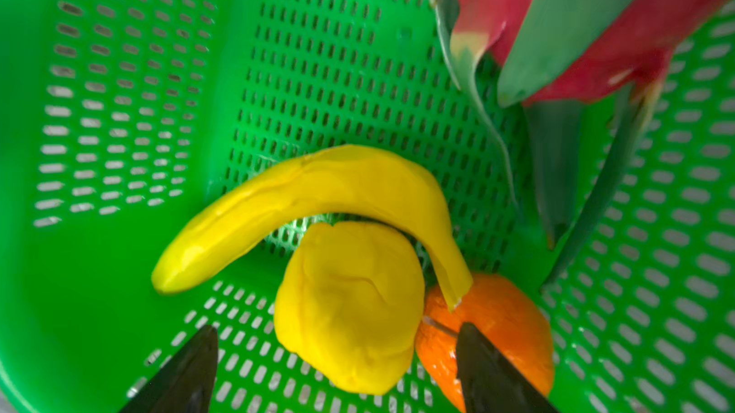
Compared with the orange at pixel [508, 321], which side is the lemon on in the image, left or right? Format: JSON
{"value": "left"}
In image coordinates, is the orange at pixel [508, 321] located right or left of the banana? Format: JSON
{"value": "right"}
Based on the image, is the lemon less than 84 millimeters across? Format: JSON
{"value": true}
is the orange at pixel [508, 321] down or up from the banana in the frame
Format: JSON
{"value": "down"}
Given the banana, is the lemon down or up from it in the picture? Format: JSON
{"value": "down"}
